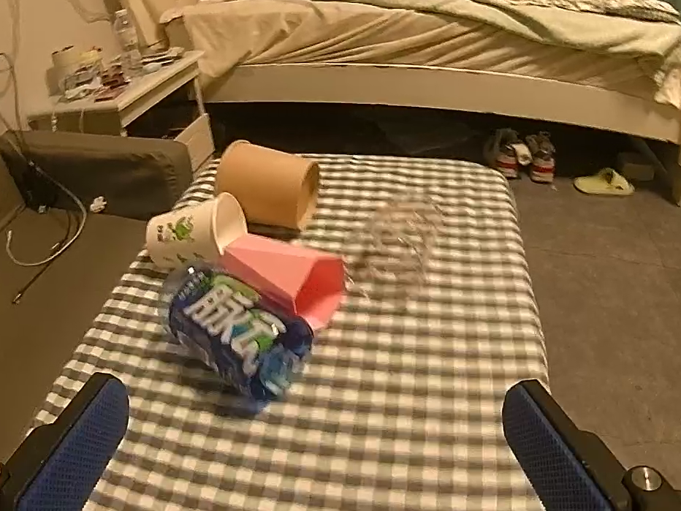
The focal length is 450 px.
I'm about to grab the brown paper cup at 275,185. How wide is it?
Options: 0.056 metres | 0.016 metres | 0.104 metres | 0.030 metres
0.104 metres
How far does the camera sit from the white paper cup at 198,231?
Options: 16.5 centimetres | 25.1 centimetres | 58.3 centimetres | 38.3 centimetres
38.3 centimetres
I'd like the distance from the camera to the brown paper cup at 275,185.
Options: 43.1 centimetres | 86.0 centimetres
43.1 centimetres
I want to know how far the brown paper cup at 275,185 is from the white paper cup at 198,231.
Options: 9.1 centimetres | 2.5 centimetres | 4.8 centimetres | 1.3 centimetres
9.1 centimetres
